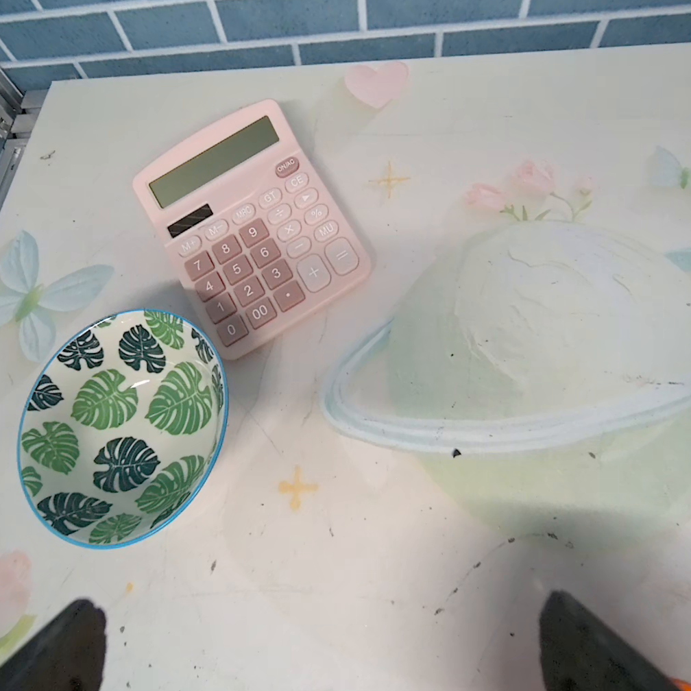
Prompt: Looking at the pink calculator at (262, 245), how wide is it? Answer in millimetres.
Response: 118mm

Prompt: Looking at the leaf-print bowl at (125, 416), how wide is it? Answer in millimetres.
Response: 112mm

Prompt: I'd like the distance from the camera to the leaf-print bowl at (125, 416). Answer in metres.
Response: 0.297m

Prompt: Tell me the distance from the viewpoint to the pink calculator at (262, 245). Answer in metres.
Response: 0.313m

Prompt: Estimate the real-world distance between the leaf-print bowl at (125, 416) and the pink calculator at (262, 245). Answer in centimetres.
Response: 13.7cm

